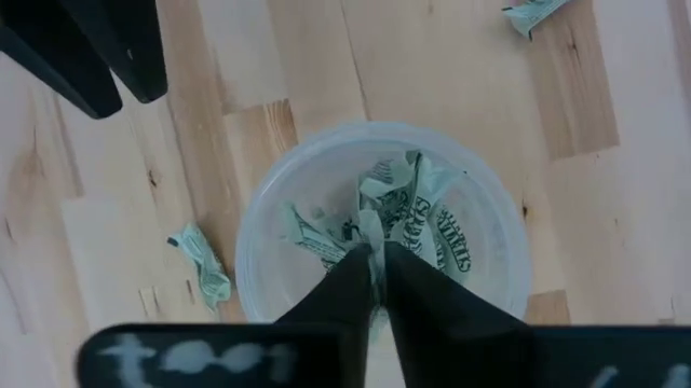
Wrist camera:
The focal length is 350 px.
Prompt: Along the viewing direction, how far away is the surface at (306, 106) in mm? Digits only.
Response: 212

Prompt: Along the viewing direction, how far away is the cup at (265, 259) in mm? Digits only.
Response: 140

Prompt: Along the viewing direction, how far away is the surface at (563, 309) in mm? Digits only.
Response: 200

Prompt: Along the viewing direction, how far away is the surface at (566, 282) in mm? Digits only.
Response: 199

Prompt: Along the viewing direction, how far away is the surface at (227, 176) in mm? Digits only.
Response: 222

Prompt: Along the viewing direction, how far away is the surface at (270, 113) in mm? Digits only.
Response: 216

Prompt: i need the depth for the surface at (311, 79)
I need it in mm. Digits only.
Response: 211

